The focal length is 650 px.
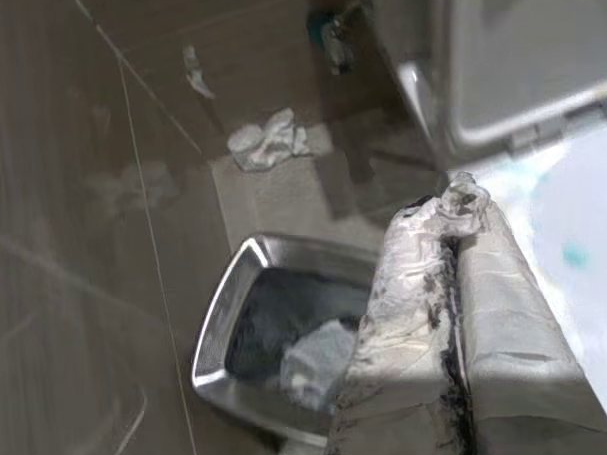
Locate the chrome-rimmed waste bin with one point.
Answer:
(234,324)

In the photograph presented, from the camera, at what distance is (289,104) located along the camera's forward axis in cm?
100.8

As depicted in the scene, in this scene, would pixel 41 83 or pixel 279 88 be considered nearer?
pixel 41 83

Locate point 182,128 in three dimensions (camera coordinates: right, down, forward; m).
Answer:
(-0.177, -0.148, 1.012)

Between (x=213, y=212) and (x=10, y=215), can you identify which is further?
(x=213, y=212)

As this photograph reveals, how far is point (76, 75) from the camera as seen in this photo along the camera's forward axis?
28.97 inches

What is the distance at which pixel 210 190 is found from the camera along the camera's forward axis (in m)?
1.037

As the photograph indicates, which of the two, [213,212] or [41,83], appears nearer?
[41,83]

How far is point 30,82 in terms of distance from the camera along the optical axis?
2.098 ft

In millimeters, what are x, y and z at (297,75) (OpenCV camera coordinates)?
(-5, -220, 957)

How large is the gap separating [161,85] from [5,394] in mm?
574

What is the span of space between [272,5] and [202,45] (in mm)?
110

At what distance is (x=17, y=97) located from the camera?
1.995 ft

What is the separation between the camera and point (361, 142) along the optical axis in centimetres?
103.6

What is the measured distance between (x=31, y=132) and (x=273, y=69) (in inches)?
16.30

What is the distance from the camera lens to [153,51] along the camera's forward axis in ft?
2.902

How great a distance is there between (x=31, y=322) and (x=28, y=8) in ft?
1.144

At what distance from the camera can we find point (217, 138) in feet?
3.442
